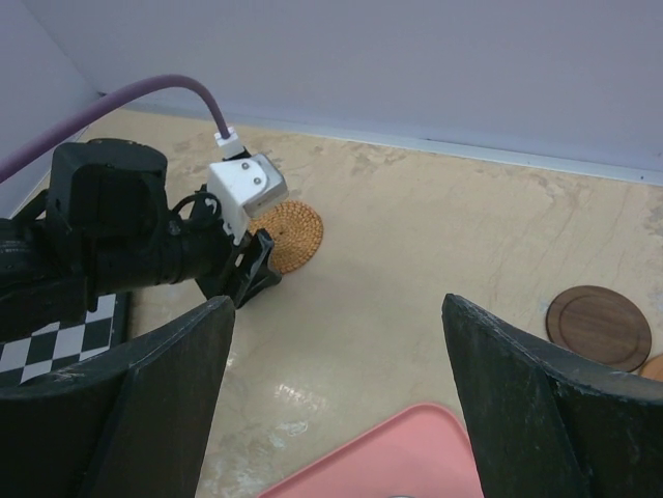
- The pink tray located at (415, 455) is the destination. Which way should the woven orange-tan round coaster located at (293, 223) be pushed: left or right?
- right
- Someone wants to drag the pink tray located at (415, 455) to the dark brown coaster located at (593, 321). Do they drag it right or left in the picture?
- right
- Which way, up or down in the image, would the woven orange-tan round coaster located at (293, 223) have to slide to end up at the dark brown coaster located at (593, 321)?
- down
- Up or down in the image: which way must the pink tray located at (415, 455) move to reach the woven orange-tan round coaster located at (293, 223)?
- up
